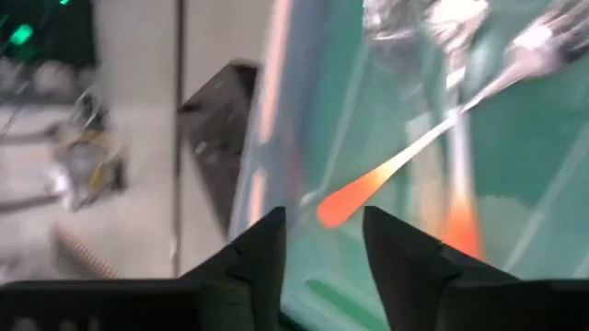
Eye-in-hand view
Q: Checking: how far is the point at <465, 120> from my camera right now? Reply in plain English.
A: 155 mm from the camera.
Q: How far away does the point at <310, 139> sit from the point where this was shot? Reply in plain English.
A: 214 mm, roughly.
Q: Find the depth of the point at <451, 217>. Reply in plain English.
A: 164 mm or so.
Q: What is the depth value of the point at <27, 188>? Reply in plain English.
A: Its depth is about 2707 mm.
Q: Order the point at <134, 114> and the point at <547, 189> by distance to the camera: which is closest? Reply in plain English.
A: That's the point at <547, 189>.
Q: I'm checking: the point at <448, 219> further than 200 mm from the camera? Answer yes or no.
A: no
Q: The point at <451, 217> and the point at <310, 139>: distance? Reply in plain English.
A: Estimated: 103 mm.
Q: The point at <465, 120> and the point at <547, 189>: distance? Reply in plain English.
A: About 50 mm.
